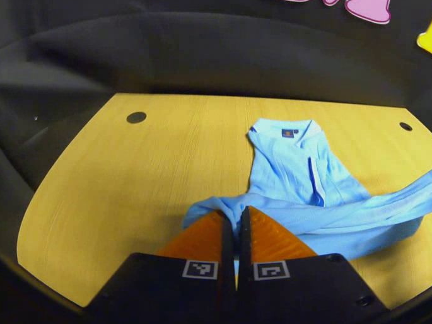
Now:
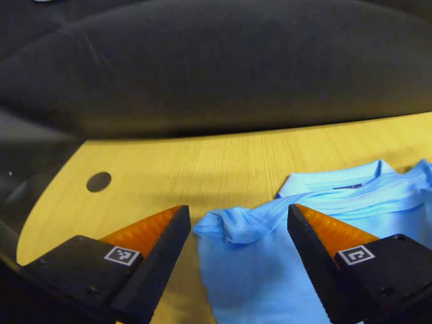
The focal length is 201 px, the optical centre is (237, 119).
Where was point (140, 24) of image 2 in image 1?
[194, 25]
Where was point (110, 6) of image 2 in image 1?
[179, 10]
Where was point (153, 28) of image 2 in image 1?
[200, 28]
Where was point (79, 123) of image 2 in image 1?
[119, 78]
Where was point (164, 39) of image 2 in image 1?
[205, 35]
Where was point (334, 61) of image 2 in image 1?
[290, 59]
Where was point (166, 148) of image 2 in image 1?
[184, 98]
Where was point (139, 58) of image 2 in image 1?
[186, 42]
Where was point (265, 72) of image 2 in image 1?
[252, 60]
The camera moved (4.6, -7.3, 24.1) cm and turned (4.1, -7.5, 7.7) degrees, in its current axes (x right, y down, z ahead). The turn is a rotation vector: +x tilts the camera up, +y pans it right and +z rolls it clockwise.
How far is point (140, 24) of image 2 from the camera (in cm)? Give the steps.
Same point in image 1: (194, 25)
Lens distortion: too large to triangulate
Depth ~ 21.0 cm
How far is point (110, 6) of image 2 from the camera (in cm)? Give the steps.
Same point in image 1: (179, 10)
Lens distortion: too large to triangulate
Depth ~ 18.1 cm
